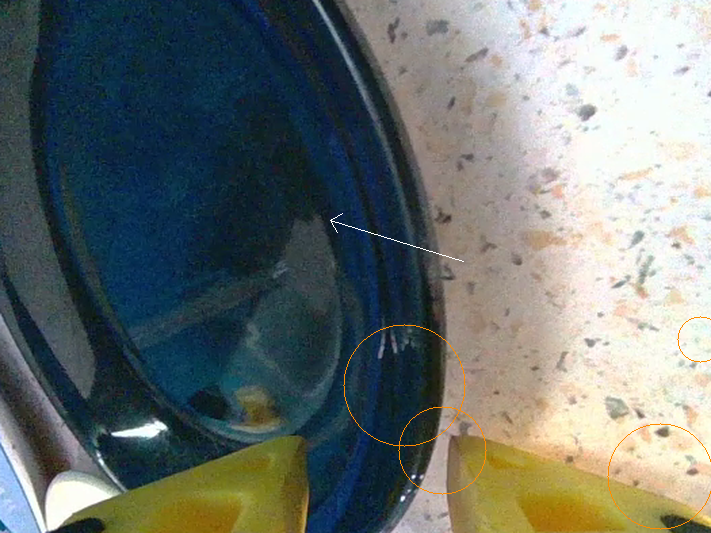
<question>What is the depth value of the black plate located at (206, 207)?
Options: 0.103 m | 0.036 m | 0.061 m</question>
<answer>0.103 m</answer>
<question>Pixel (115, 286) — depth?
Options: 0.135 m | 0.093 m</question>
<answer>0.135 m</answer>
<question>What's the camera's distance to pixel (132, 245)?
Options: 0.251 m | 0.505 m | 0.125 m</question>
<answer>0.125 m</answer>
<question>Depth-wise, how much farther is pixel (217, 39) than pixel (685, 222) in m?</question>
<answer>0.021 m</answer>
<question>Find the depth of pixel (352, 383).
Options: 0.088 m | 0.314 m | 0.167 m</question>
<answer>0.088 m</answer>
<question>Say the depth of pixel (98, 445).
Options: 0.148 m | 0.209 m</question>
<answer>0.148 m</answer>
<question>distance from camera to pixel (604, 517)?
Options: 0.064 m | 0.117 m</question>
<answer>0.064 m</answer>
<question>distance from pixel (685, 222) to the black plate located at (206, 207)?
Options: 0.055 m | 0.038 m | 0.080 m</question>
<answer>0.080 m</answer>
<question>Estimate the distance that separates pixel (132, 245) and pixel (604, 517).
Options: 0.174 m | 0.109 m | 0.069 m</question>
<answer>0.109 m</answer>
